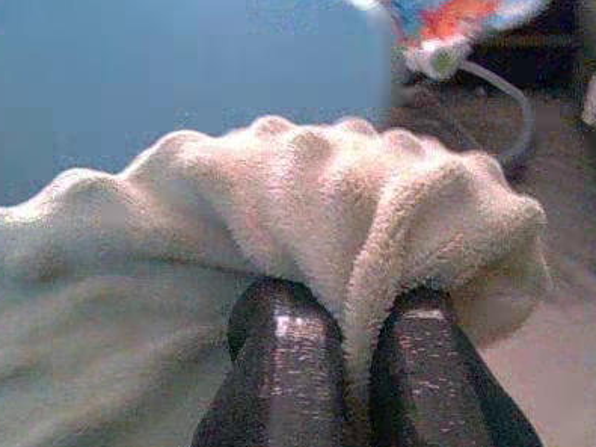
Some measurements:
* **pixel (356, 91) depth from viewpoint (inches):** 10.8
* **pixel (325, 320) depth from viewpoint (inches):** 2.9
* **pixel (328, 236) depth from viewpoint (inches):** 3.2
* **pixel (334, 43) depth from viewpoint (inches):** 10.8
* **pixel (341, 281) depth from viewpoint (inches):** 3.1
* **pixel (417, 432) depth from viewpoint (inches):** 2.4
